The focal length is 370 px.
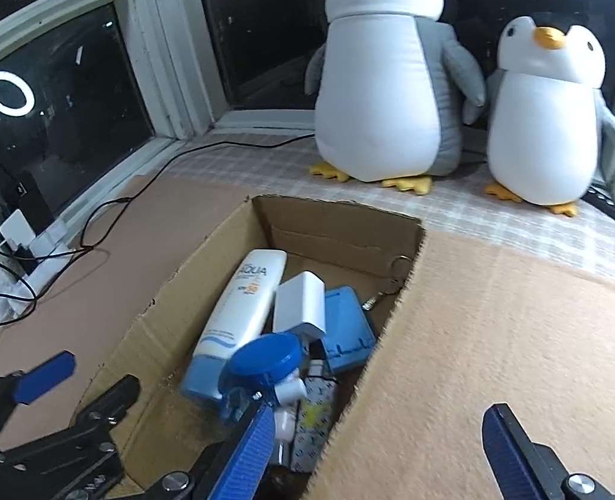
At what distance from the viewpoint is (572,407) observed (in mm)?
186

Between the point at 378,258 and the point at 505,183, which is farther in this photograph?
the point at 505,183

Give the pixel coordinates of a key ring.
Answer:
(397, 280)

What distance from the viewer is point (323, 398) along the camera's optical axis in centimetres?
22.5

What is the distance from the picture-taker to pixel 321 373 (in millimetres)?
240

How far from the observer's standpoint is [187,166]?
1.935ft

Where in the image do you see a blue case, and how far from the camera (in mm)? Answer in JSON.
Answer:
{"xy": [348, 325], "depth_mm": 264}

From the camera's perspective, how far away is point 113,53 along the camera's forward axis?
1.791 feet

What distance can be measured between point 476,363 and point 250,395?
0.158 m

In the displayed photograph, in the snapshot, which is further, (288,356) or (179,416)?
(179,416)

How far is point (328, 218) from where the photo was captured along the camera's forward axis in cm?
31.0

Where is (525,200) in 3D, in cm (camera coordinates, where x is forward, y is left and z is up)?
(36.1, -23.9, 6.4)

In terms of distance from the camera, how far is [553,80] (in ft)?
0.858

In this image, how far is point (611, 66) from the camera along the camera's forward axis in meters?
0.282

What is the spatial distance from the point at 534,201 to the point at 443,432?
10.65 inches

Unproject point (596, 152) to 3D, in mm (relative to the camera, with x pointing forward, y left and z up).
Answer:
(284, -283, 116)

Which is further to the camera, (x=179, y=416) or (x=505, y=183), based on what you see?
(x=505, y=183)

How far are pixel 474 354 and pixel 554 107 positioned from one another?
244 millimetres

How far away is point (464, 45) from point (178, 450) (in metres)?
0.518
